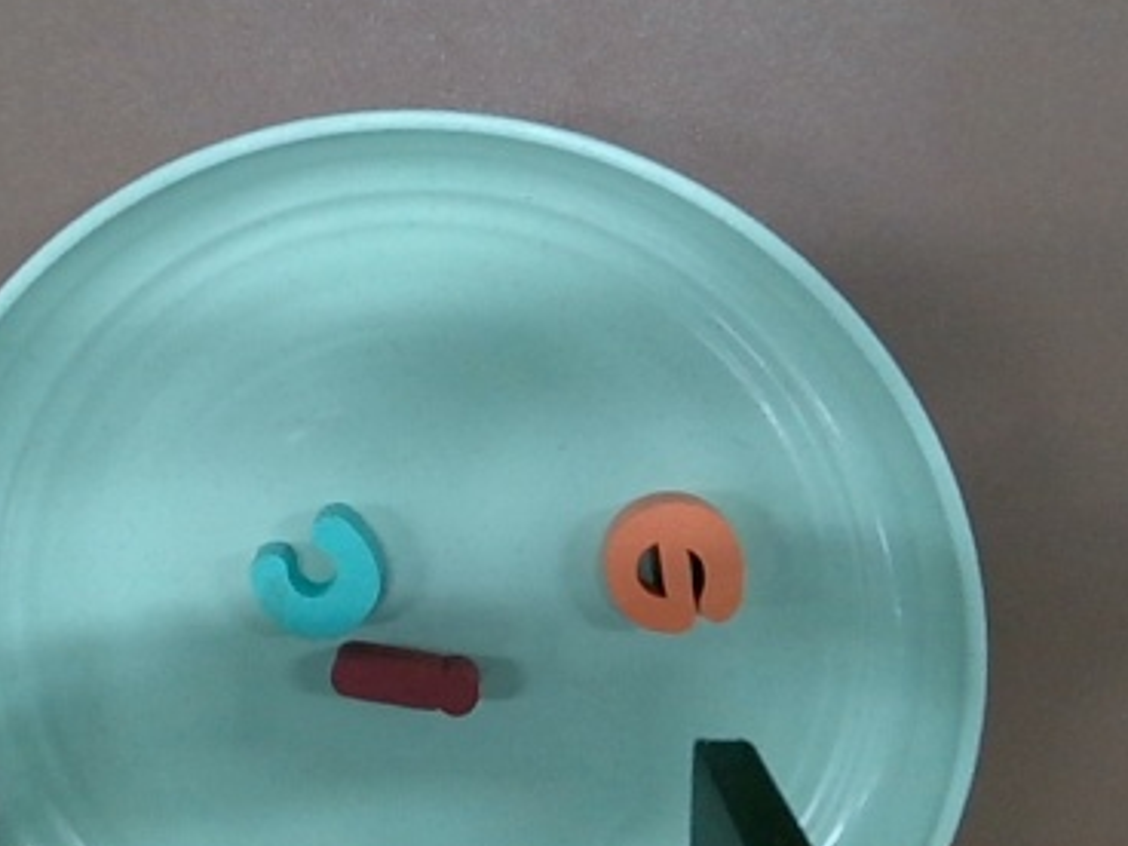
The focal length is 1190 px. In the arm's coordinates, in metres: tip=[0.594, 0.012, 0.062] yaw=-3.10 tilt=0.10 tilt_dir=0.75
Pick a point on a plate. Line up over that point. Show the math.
Plate: at (482, 332)
Where the gripper would land: (391, 593)
Error right in the picture: about 0.018 m
Error up in the picture: about 0.049 m
Picture right, in the arm's axes = (cos(yaw), sin(yaw)) = (cos(-3.10), sin(-3.10)) = (-0.999, -0.042)
Picture up, in the arm's axes = (-sin(yaw), cos(yaw)) = (0.042, -0.999)
Move = error right * picture right + error up * picture up = 0.018 * (-0.999, -0.042) + 0.049 * (0.042, -0.999) = (-0.016, -0.050) m
Goal = tip + move = (0.594, 0.012) + (-0.016, -0.050) = (0.578, -0.038) m
Length of the move = sqrt((-0.016)^2 + (-0.050)^2) = 0.052 m
Lined up already (within 0.02 m)? 0.052 >= 0.02, so no
